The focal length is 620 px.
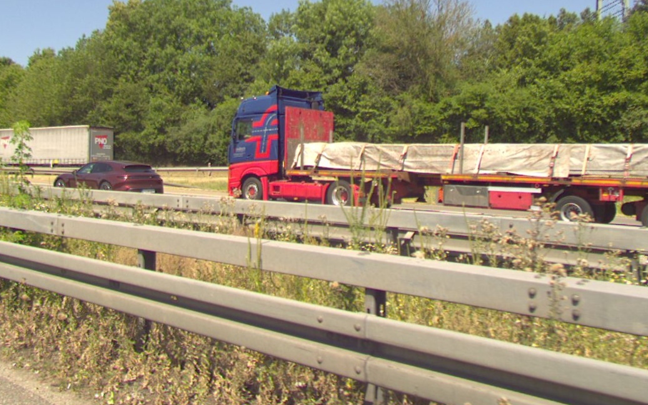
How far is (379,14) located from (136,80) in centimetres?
2869

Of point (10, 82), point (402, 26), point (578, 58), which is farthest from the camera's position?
point (10, 82)

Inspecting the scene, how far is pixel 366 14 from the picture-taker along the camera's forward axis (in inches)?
1978

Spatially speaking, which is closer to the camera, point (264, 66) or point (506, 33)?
point (506, 33)

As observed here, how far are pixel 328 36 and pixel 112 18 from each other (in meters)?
28.3

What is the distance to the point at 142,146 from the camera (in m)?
59.6

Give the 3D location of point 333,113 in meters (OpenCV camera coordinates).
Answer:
(0.28, -2.80, 20.10)

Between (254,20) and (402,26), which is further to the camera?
(254,20)

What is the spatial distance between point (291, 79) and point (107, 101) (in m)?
20.5

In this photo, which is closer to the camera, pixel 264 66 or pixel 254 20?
pixel 264 66

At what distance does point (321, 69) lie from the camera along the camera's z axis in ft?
167

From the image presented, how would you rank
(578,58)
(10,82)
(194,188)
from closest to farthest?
(194,188) → (578,58) → (10,82)

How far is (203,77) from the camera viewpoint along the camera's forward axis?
58616 mm

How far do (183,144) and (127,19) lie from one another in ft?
64.0

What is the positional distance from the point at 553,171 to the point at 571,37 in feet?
103

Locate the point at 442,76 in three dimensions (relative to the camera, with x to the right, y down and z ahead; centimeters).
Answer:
(865, -899, 4565)

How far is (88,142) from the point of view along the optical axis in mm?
50392

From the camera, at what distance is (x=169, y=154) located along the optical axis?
57351 mm

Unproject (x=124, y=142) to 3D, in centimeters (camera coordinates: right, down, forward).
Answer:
(-1684, -488, 5153)

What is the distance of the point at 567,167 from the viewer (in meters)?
15.2

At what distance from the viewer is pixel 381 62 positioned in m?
49.1

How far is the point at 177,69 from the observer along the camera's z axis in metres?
60.4

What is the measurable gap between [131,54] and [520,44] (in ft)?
129
